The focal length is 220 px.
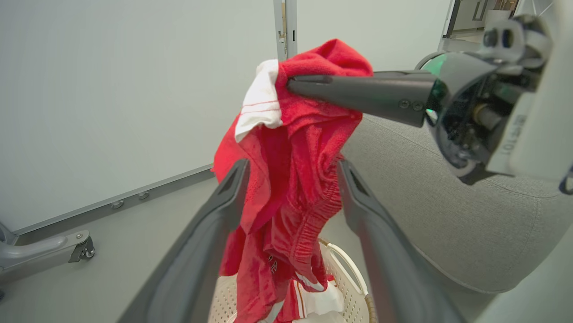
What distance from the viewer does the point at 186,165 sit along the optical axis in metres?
0.803

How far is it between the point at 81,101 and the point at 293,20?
68.5 centimetres

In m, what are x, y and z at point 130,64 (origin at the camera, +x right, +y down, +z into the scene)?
(-0.421, -0.240, 0.581)

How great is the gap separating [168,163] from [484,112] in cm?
83.7

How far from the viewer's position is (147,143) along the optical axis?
698 mm

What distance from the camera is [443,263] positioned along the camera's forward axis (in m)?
0.429

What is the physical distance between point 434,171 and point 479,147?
14.96 inches

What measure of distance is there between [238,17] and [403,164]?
0.624m

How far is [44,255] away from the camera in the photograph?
22.04 inches

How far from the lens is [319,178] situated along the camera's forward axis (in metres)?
0.131

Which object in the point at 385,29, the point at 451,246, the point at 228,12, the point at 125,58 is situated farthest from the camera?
the point at 385,29

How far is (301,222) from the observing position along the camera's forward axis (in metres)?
0.146

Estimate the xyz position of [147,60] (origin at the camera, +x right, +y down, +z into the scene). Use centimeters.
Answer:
(-38.1, -25.8, 59.8)

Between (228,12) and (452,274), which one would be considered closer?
(452,274)

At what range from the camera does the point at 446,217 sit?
0.401 meters

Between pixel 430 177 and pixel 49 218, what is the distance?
1.053 m

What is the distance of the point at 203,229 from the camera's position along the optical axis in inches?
2.86

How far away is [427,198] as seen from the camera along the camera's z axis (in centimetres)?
42.4

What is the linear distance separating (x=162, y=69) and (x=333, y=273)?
2.298ft

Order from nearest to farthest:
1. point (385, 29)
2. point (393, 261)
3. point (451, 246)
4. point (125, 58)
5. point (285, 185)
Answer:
point (393, 261)
point (285, 185)
point (451, 246)
point (125, 58)
point (385, 29)

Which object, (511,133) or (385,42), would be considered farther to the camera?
(385,42)

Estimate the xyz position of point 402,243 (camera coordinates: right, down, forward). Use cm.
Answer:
(3.6, 2.8, 6.6)

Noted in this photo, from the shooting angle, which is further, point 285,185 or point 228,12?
point 228,12
